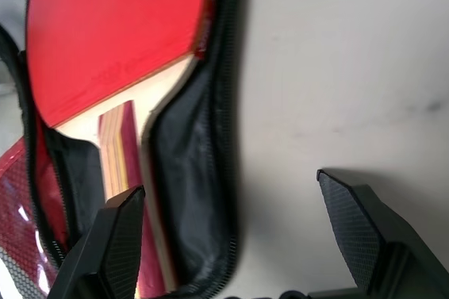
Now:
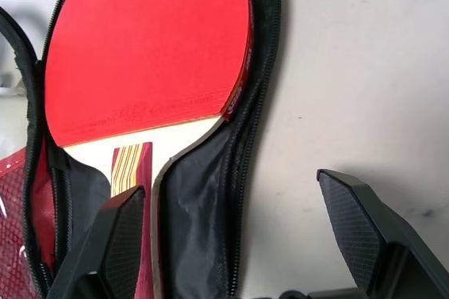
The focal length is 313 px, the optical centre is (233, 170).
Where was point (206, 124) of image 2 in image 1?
[179, 67]
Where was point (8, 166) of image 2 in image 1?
[11, 157]
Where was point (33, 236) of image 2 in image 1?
[44, 219]
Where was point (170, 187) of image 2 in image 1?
[159, 142]
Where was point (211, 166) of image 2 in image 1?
[194, 111]
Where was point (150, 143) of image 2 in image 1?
[130, 102]
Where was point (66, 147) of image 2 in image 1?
[57, 127]
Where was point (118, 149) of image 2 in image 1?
[103, 115]
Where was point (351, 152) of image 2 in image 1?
[337, 62]
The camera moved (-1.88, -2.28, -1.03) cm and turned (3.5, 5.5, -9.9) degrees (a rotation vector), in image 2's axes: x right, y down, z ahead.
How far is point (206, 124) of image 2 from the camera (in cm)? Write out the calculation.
Same point in image 1: (179, 67)
Lens distortion: small
With the camera's turn undone = (179, 67) rotated by (-3.5, -5.5, 9.9) degrees = (166, 76)
Parallax in y = 76 - 124 = -48 px
Pixels from centre = 76 - 170 = -94 px
Depth = (focal length · move down - pixels from centre · move ahead) / parallax = (313 · (-2.28) - (-94) · (-1.03)) / (-48) = (-713.64 - 96.82) / (-48) = -810.46 / (-48) = 16.9 cm
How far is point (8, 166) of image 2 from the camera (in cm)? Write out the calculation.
Same point in image 1: (11, 157)
Lens distortion: small
With the camera's turn undone = (11, 157) rotated by (-3.5, -5.5, 9.9) degrees = (-32, 132)
Parallax in x = -32 - 8 = -40 px
Pixels from centre = -32 - 233 = -265 px
Depth = (focal length · move right - pixels from centre · move ahead) / parallax = (313 · (-1.88) - (-265) · (-1.03)) / (-40) = (-588.44 - 272.95) / (-40) = -861.39 / (-40) = 21.5 cm
